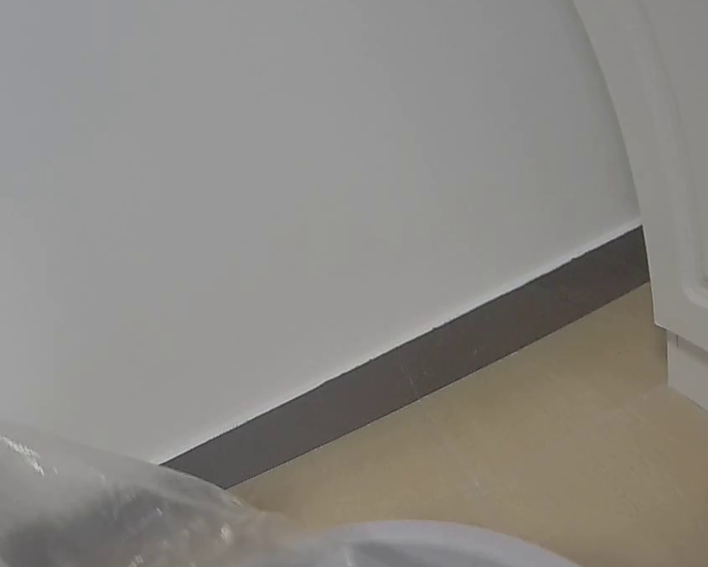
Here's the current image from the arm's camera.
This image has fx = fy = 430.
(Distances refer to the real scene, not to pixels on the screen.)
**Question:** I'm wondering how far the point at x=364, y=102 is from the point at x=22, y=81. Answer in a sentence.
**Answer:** The point at x=22, y=81 and the point at x=364, y=102 sit about 41.0 cm from each other.

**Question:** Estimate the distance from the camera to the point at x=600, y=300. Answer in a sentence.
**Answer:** From the viewpoint of this photo, the point at x=600, y=300 is 66.9 cm away.

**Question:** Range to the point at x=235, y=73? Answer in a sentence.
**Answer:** The distance from the camera to the point at x=235, y=73 is 49.7 cm.

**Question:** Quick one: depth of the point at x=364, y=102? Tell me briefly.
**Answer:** The depth at the point at x=364, y=102 is 53.7 cm.

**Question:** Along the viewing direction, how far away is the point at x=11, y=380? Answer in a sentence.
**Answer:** The z-distance from the camera to the point at x=11, y=380 is 49.1 cm.

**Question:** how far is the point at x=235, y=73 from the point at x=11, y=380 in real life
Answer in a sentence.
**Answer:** The segment joining the point at x=11, y=380 and the point at x=235, y=73 has a length of 51.7 cm.

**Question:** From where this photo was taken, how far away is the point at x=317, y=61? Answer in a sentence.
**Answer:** Looking through the camera, the point at x=317, y=61 is about 51.5 cm away.

